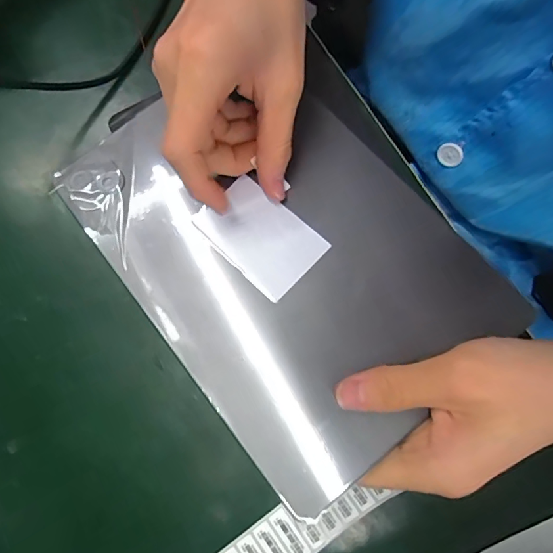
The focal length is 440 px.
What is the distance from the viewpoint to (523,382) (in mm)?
195

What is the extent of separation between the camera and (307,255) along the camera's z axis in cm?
25.4

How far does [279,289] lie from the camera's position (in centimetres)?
25.0

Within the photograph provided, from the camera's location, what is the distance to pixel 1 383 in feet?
0.935

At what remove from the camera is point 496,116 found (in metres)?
0.295

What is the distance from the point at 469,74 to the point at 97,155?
257mm

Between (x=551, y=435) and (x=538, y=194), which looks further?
(x=538, y=194)

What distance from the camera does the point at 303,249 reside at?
25.5 cm

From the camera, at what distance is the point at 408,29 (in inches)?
12.99

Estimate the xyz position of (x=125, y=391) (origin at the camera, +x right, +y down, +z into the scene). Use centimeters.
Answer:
(-9.8, 7.4, 28.4)

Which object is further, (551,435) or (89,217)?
(89,217)

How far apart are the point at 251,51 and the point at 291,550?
27.5cm

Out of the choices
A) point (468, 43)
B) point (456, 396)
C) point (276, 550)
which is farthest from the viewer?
point (468, 43)

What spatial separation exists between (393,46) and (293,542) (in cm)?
36.4

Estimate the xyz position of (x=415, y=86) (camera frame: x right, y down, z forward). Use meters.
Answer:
(0.110, -0.151, 0.348)

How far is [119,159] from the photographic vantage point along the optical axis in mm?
281

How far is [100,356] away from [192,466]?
93 mm

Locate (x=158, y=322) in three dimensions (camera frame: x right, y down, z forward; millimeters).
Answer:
(-67, 26, 250)

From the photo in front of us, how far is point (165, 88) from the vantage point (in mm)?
219

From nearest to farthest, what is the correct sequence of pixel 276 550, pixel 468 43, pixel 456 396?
pixel 456 396
pixel 276 550
pixel 468 43

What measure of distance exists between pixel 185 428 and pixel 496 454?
0.575ft

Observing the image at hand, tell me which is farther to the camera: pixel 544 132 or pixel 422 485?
pixel 544 132

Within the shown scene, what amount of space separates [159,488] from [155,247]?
148 mm
